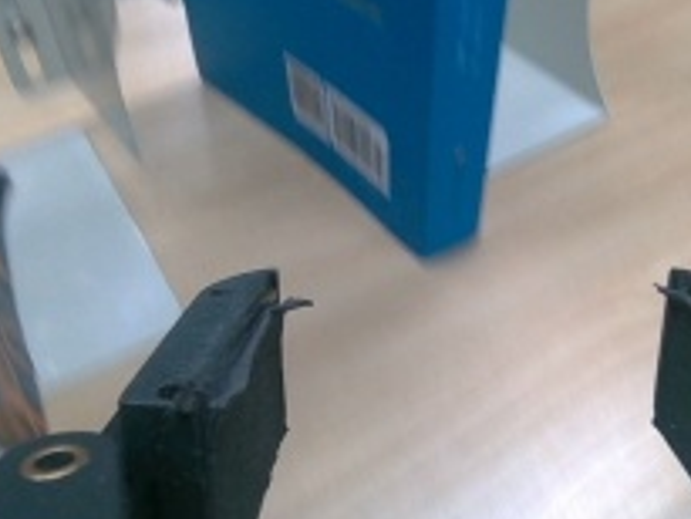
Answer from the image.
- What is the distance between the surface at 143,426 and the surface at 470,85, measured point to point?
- 19.2 centimetres
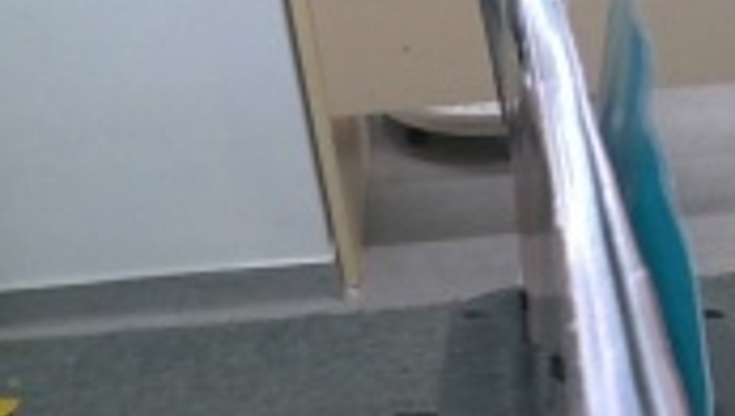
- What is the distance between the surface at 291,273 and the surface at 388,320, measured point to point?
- 19.7 centimetres
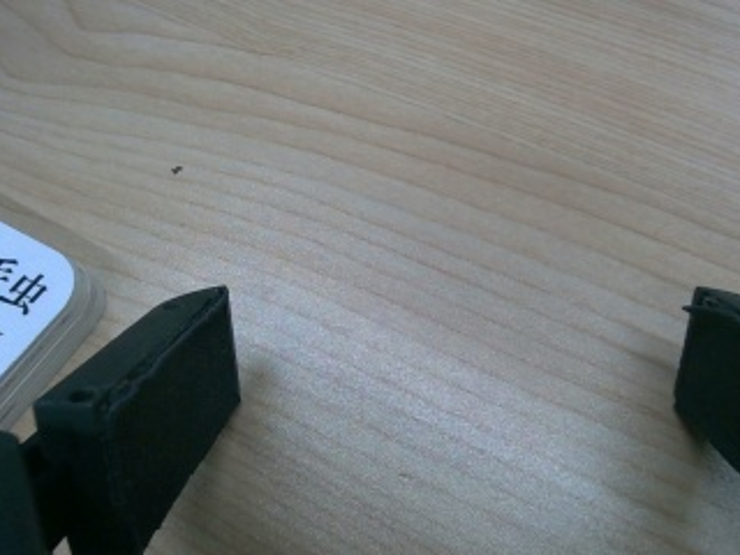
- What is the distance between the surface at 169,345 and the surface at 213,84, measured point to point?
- 9.7 centimetres
